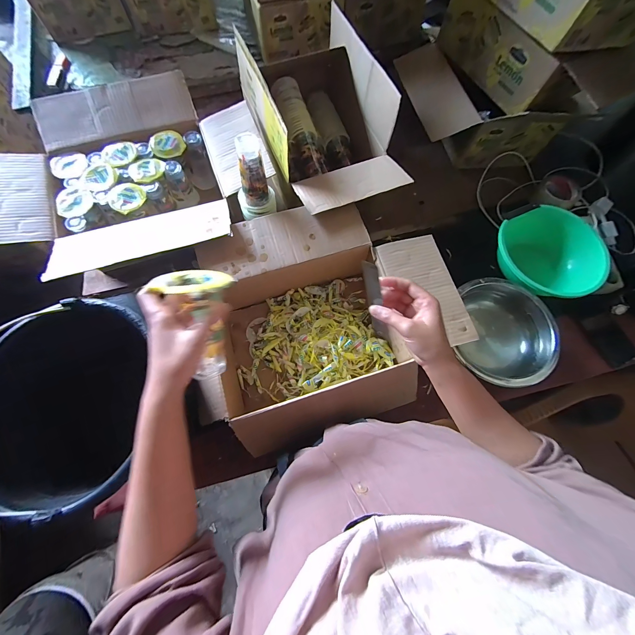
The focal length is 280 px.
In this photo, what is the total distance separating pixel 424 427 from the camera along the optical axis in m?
0.362

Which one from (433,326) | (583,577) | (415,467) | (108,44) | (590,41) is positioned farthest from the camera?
(108,44)

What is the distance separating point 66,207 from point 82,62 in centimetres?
64.4

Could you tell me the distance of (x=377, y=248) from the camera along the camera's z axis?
56.7 cm

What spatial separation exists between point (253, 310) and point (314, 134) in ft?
1.471

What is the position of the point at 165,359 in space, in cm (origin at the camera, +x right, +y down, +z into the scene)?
(-14.7, 4.0, 27.5)

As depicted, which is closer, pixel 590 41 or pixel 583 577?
pixel 583 577

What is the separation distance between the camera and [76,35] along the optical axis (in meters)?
0.874

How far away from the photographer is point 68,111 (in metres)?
0.633

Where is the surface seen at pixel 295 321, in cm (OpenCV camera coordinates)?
(-4.7, 0.9, 61.0)

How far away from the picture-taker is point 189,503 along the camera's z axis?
29.3 cm

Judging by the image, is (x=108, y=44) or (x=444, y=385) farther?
(x=108, y=44)

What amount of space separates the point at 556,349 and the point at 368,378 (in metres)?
0.381

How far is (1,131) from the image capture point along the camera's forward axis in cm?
122.6

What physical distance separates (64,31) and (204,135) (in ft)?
2.342

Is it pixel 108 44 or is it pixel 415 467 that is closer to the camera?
pixel 415 467

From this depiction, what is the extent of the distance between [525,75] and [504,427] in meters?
0.762

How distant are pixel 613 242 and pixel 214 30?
1284 mm

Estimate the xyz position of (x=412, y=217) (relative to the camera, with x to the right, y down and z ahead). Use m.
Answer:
(0.254, -0.268, 0.762)

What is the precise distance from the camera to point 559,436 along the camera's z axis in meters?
0.971

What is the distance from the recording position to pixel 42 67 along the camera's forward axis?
819 mm

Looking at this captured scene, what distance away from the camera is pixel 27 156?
2.022 feet

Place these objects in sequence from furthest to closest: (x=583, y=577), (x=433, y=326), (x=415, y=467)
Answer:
(x=433, y=326) → (x=415, y=467) → (x=583, y=577)
